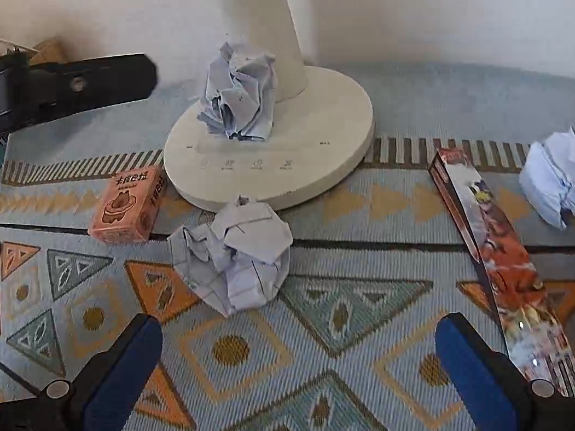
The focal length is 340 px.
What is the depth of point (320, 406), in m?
0.133
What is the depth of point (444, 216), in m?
0.179
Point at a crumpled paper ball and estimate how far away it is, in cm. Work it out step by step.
Pixel: (233, 257)
Endpoints: (215, 215), (262, 305)
Span in the image = √((262 − 215)² + (305 − 215)²) = 102 px
Real span ≈ 4.8 cm
Depth = focal length × real span ÷ span in the image = 340 × 4.8 ÷ 102 = 16.0 cm
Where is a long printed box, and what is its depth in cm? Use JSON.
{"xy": [506, 266], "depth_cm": 13.5}
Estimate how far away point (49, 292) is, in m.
0.201
